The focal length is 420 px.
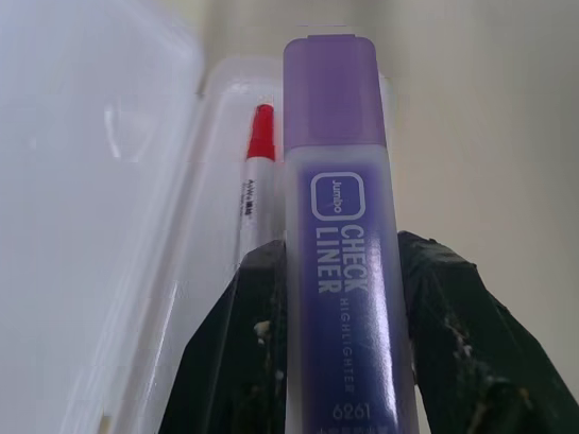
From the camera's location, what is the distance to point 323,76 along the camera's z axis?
0.101m

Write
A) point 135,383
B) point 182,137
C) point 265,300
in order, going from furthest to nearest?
point 182,137 → point 135,383 → point 265,300

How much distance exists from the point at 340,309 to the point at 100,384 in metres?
0.117

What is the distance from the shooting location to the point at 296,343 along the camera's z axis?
0.260 ft

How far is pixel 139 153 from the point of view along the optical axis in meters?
0.183

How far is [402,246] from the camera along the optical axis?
8.9 centimetres

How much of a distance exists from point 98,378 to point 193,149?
0.349ft

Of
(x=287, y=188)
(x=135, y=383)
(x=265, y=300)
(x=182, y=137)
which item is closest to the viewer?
(x=265, y=300)

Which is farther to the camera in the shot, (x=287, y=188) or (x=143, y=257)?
(x=143, y=257)

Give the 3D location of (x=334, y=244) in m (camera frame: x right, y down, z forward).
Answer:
(0.009, 0.006, 0.085)

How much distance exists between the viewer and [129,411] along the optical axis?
6.06 inches

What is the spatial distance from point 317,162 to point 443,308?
4.1 cm

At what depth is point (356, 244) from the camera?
0.084 meters

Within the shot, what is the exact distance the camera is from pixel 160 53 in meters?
0.199

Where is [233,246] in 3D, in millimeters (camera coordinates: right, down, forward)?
(-24, 13, 182)

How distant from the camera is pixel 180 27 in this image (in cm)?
21.0

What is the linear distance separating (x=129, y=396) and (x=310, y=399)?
107 mm

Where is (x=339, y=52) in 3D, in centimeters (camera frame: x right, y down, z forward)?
(1.2, -4.1, 10.4)

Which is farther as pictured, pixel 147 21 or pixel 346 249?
pixel 147 21

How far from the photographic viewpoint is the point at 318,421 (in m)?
0.074

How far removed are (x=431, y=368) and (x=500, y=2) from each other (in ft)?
0.814

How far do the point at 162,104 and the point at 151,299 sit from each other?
0.090 metres
